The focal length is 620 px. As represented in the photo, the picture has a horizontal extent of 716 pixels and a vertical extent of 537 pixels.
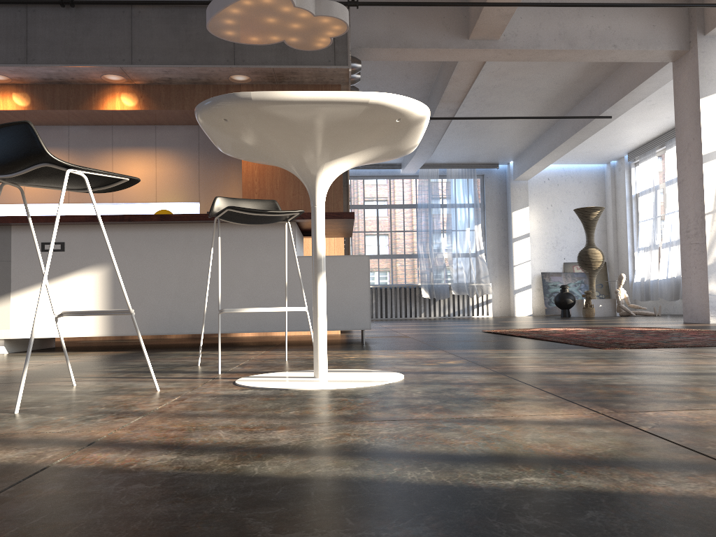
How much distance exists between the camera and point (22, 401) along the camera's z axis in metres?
1.89

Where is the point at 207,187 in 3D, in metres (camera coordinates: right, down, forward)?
(-2.05, -1.10, 7.15)

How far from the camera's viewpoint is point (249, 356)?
140 inches

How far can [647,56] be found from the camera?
778 centimetres

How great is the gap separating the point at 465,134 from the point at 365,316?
9.58 meters

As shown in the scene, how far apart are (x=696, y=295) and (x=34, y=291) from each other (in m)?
7.07

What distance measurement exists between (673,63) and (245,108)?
25.2ft

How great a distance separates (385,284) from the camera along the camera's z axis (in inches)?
630

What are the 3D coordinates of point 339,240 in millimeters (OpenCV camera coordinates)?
(-484, -451, 6666)

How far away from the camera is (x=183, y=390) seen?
2.06 m

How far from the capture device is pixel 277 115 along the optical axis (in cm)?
200

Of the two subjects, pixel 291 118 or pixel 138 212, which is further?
pixel 138 212

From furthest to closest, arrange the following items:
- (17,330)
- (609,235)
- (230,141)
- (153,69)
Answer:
(609,235)
(153,69)
(17,330)
(230,141)

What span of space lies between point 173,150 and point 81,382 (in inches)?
207

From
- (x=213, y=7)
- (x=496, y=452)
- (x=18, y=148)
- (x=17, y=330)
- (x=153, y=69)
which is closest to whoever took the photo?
(x=496, y=452)

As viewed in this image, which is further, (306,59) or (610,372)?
(306,59)

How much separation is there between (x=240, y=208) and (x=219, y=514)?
80.5 inches

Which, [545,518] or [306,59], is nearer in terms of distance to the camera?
[545,518]

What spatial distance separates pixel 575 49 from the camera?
24.7 feet

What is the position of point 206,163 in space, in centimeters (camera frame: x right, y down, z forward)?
(-206, -136, 716)

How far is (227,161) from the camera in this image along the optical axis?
7.18 metres

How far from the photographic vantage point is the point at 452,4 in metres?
6.26

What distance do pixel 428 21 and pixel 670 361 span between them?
19.3 feet
